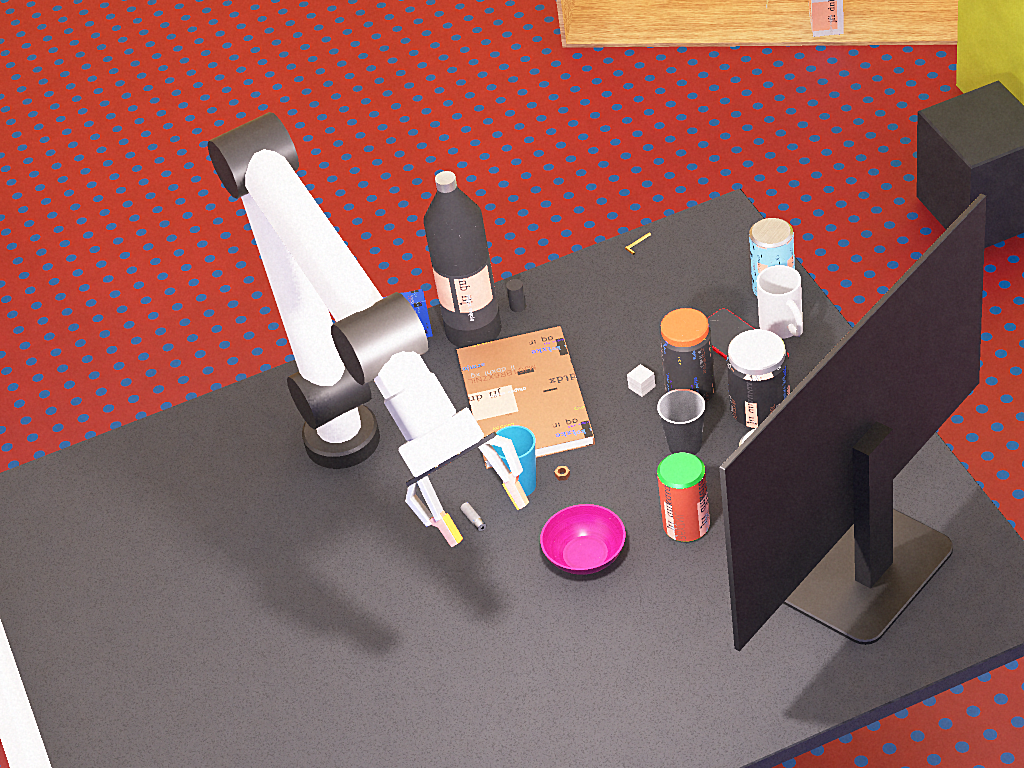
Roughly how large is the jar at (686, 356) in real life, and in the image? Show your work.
Actual size ≈ 12.0 cm
Opposite edges: (683, 308), (689, 389)
Apparent size = √((689 − 683)² + (389 − 308)²) = 81 px
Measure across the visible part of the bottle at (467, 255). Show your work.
Actual size ≈ 8.5 cm
Opposite edges: (432, 263), (488, 252)
Apparent size = √((488 − 432)² + (263 − 252)²) = 57 px
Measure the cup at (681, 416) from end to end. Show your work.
Actual size ≈ 9.1 cm
Opposite edges: (681, 389), (681, 452)
Apparent size = 452 − 389 = 63 px
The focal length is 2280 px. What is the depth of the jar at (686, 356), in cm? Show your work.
Distance = focal length × actual size ÷ apparent size = 2280 × 12.0 ÷ 81 = 337.8 cm
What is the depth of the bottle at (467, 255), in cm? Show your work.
Distance = focal length × actual size ÷ apparent size = 2280 × 8.5 ÷ 57 = 340.0 cm
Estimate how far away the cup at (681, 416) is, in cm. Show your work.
Distance = focal length × actual size ÷ apparent size = 2280 × 9.1 ÷ 63 = 329.3 cm
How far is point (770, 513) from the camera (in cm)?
280.3
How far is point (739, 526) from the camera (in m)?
2.749
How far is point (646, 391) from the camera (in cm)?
340.8
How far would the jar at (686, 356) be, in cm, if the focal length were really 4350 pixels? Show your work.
Distance = focal length × actual size ÷ apparent size = 4350 × 12.0 ÷ 81 = 644.4 cm
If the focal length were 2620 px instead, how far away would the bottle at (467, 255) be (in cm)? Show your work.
Distance = focal length × actual size ÷ apparent size = 2620 × 8.5 ÷ 57 = 390.7 cm
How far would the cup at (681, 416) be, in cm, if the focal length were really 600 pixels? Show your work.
Distance = focal length × actual size ÷ apparent size = 600 × 9.1 ÷ 63 = 86.7 cm
